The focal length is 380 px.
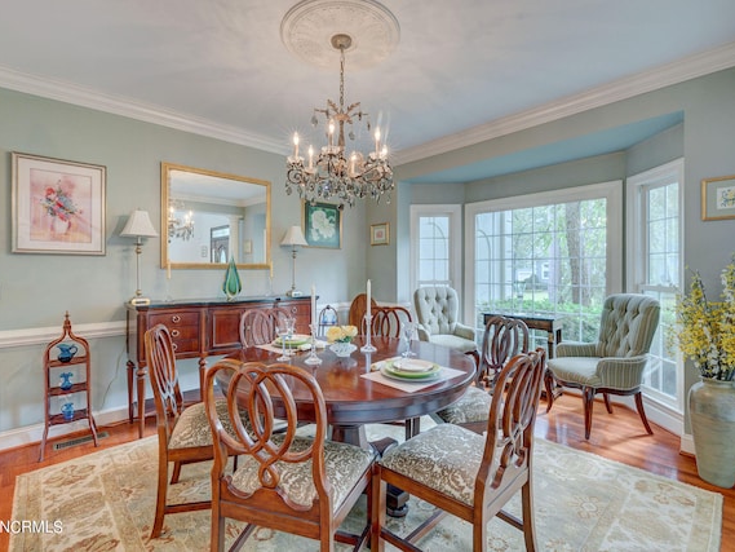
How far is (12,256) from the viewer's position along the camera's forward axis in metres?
2.65

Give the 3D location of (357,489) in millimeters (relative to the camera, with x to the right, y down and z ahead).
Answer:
(-42, 832, 1488)

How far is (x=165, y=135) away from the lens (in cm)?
333

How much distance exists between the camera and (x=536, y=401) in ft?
5.28

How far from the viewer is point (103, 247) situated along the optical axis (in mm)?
3004

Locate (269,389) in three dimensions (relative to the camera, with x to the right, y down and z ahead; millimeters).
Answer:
(-419, 484, 1615)

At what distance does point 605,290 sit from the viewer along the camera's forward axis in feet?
12.2

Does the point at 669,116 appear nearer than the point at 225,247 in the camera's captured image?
Yes

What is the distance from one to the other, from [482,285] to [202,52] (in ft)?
12.1

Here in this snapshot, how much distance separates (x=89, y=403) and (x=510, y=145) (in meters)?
4.04

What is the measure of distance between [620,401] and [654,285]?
3.67 feet

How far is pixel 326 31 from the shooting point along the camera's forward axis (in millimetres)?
2115

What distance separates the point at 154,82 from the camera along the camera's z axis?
275cm

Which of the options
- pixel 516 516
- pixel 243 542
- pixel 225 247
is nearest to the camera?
pixel 243 542

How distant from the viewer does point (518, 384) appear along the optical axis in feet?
4.72

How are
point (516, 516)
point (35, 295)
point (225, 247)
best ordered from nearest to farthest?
point (516, 516), point (35, 295), point (225, 247)

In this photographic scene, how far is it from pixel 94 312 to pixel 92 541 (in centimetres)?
179

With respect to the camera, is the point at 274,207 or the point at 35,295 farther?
the point at 274,207

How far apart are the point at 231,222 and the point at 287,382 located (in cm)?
245

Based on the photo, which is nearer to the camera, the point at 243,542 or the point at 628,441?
the point at 243,542

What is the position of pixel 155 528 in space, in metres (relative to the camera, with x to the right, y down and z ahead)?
(-0.99, 1.17, 1.75)

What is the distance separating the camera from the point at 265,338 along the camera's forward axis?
2831mm

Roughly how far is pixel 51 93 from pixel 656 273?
505 cm
